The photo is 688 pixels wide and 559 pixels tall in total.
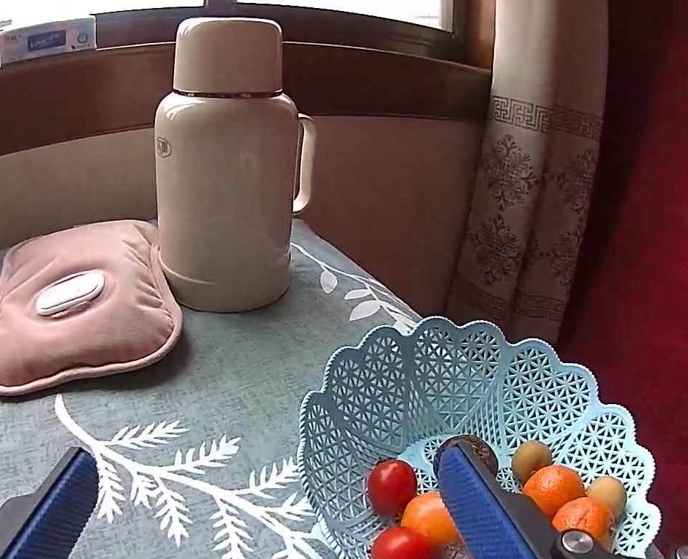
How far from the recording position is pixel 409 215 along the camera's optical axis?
2.840 ft

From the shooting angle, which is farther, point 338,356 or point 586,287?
point 586,287

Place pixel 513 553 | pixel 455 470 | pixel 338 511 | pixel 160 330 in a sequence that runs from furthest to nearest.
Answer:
pixel 160 330
pixel 338 511
pixel 455 470
pixel 513 553

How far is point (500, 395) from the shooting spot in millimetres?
297

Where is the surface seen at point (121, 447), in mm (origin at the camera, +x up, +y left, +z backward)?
(-100, 131, -232)

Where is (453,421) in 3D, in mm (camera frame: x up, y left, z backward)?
(-94, -77, -292)

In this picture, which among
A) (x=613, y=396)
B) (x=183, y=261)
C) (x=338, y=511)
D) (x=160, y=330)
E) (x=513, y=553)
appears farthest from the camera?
(x=613, y=396)

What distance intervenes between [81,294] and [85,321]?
2.9cm

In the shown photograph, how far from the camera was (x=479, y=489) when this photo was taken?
91mm

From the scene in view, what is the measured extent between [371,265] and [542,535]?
797 mm

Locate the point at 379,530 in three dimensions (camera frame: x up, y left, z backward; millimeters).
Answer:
(-133, -23, -215)

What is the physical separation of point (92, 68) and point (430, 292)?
80.0cm

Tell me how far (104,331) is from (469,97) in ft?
2.595

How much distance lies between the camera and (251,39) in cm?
30.4

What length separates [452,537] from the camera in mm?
184

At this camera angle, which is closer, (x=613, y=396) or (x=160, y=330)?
(x=160, y=330)

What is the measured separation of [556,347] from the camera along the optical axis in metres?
0.993

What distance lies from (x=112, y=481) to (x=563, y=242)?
0.899 m

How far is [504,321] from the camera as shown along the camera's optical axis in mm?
937

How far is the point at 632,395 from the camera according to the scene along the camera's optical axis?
83.3cm

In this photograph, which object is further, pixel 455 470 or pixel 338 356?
pixel 338 356

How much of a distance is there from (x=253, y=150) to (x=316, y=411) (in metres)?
0.205

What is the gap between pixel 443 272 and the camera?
1.003 metres
